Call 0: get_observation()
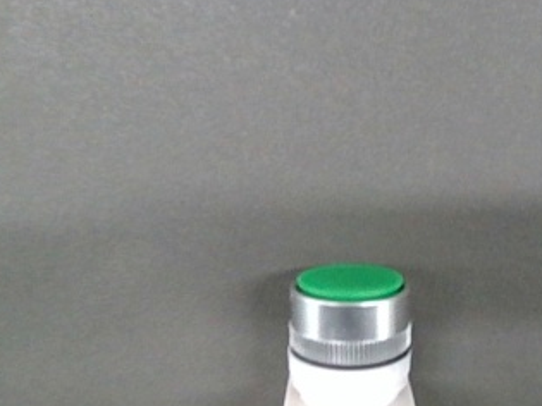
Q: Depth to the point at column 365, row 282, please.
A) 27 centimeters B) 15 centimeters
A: B
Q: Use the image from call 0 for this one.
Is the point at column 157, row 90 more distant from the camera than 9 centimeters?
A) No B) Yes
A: B
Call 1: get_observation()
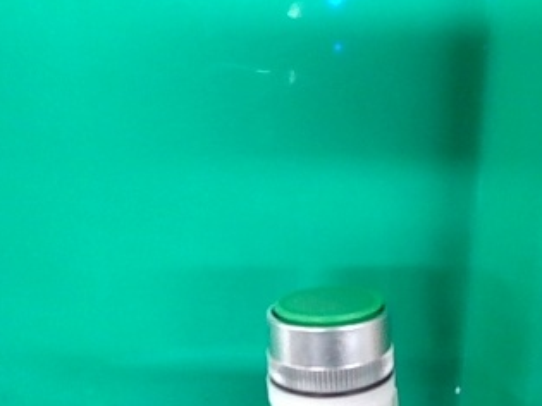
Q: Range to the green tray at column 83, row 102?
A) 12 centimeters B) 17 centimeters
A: B
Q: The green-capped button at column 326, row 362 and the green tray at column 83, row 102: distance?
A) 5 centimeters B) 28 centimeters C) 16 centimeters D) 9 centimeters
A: D
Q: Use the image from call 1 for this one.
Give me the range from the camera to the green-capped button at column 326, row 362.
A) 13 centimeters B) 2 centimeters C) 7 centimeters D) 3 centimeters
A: A
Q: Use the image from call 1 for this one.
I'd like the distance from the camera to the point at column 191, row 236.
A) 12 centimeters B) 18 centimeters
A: B
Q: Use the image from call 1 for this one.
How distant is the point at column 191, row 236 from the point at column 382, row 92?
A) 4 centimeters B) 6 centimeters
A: B
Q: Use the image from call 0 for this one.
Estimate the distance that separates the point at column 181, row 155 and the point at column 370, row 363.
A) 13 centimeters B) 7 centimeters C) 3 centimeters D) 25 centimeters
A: B
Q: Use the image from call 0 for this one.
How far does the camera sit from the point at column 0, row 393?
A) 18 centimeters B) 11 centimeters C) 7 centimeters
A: A
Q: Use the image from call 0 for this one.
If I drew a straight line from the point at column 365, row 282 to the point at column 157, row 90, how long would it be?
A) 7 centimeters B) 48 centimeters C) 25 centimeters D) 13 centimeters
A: A
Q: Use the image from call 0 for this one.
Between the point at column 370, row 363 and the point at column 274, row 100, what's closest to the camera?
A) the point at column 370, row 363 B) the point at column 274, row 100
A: A
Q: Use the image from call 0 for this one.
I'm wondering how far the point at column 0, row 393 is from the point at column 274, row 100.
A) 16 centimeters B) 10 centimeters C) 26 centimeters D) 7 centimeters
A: B
